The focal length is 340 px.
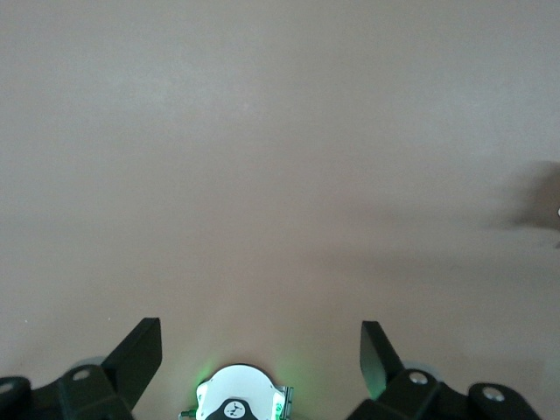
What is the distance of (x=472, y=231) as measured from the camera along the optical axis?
24.03 inches

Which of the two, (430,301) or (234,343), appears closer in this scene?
(430,301)

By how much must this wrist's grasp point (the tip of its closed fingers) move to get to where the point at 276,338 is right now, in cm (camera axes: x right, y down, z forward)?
(-0.1, 18.6, 51.2)

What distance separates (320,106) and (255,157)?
0.142 m

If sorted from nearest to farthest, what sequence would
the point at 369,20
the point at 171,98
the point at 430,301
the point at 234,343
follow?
the point at 369,20 < the point at 171,98 < the point at 430,301 < the point at 234,343

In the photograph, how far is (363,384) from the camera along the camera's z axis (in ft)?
2.255

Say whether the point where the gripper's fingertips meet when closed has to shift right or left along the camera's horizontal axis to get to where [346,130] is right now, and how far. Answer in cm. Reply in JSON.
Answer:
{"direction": "right", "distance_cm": 12.0}

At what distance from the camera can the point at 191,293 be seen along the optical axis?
66.5 cm

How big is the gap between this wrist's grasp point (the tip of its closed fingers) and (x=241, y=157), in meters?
0.473

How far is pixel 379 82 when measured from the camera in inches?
22.27

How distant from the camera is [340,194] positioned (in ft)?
1.998

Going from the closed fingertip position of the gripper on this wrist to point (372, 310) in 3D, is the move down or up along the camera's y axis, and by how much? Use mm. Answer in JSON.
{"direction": "down", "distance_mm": 124}

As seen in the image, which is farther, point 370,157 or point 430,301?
point 430,301

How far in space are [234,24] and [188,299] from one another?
0.506m

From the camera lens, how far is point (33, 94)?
1.967 feet

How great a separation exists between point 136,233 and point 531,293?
75.2 centimetres

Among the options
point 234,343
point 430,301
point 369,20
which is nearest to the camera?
point 369,20

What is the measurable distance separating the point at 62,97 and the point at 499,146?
2.524 ft

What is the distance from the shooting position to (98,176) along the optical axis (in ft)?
2.049

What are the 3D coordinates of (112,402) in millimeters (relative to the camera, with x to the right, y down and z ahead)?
(-45, 50, 88)

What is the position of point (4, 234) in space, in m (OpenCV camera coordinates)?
(-0.545, 0.042, 0.660)

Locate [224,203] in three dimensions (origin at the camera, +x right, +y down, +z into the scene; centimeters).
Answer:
(-10.7, -1.9, 62.3)

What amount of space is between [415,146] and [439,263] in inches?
8.74

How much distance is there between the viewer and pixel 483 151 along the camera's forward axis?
0.581m

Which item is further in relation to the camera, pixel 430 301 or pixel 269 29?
pixel 430 301

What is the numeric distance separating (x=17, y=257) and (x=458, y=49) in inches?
35.37

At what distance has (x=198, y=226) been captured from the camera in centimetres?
63.5
